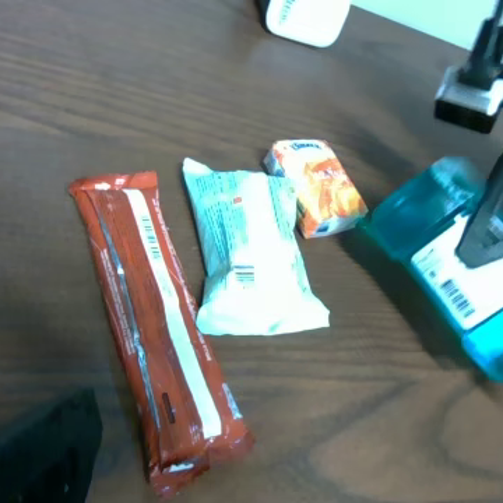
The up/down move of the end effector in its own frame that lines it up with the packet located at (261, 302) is 62 mm down.
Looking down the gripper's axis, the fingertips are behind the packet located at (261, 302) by 141 mm.
